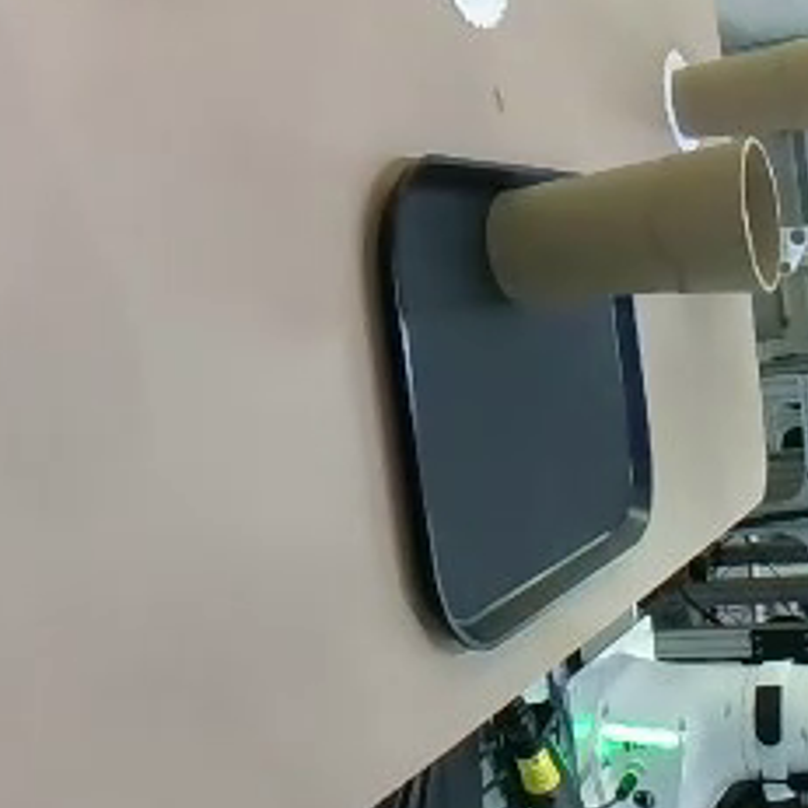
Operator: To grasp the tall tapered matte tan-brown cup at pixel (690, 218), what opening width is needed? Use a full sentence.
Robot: Side to side, the width of the tall tapered matte tan-brown cup at pixel (690, 218) is about 7.0 cm.
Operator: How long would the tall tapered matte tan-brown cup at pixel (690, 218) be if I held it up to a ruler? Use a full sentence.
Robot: In the real world, the longest dimension of the tall tapered matte tan-brown cup at pixel (690, 218) is about 16.8 cm.
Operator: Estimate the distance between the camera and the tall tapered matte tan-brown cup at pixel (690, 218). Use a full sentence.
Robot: The tall tapered matte tan-brown cup at pixel (690, 218) is at a depth of 66.6 cm.
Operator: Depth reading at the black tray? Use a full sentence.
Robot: The black tray has a depth from the camera of 75.6 cm.
